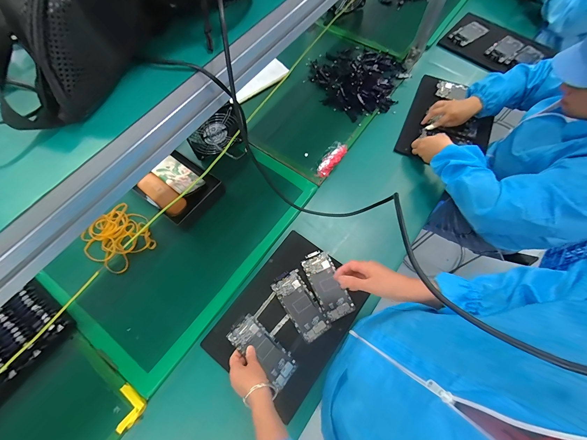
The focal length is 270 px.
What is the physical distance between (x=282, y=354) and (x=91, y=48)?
23.27 inches

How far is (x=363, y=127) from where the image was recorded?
0.84 meters

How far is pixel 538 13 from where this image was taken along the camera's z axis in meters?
0.96

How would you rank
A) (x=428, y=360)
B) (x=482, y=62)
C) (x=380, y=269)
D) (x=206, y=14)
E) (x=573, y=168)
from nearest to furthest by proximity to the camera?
1. (x=206, y=14)
2. (x=428, y=360)
3. (x=380, y=269)
4. (x=573, y=168)
5. (x=482, y=62)

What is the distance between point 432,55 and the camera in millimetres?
947

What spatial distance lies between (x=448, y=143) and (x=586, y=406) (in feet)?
2.09

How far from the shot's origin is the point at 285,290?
0.65 m

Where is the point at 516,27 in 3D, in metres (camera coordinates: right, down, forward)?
(0.796, -0.688, 0.966)

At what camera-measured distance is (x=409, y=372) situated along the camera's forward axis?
319 mm

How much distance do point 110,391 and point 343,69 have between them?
3.528 ft

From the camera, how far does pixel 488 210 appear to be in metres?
0.60

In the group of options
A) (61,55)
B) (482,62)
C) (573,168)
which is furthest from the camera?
(482,62)

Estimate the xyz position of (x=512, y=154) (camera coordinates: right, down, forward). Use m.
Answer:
(0.542, -0.162, 0.669)

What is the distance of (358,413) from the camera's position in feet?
1.13

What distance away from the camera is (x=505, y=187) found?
58.8cm

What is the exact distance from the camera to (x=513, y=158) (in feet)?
2.19

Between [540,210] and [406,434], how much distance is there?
0.53 m

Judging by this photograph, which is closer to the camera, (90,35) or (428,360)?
(90,35)

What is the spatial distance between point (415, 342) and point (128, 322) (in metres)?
0.61

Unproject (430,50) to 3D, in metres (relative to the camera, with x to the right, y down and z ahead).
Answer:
(0.478, -0.592, 0.947)

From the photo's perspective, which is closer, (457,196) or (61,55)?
(61,55)

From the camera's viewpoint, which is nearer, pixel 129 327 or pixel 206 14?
pixel 206 14
